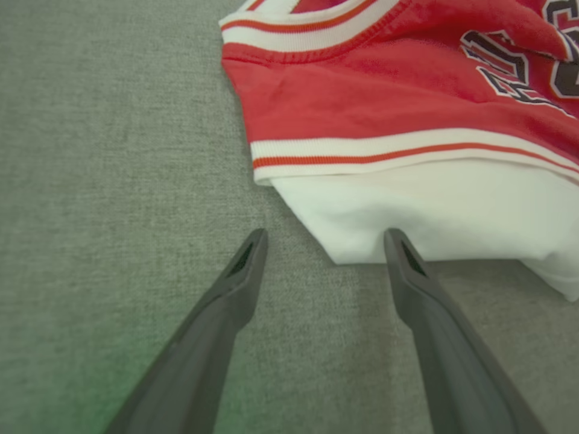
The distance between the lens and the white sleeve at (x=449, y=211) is 9.9 centimeters.
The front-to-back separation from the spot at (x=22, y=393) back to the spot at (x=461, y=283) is 3.5 centimeters.
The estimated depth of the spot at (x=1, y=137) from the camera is 9.5 centimeters.
